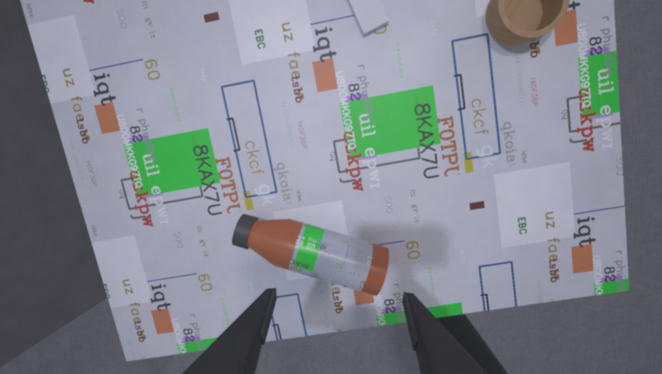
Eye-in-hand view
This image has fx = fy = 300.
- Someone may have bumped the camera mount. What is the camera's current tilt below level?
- ~82 degrees
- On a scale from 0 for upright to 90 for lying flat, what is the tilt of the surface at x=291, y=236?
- ~51 degrees
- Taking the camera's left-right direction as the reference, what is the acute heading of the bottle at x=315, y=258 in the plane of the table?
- ~16 degrees
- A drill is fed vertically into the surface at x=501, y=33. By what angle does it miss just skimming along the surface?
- ~3 degrees
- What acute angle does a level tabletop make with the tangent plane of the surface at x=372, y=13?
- ~0 degrees
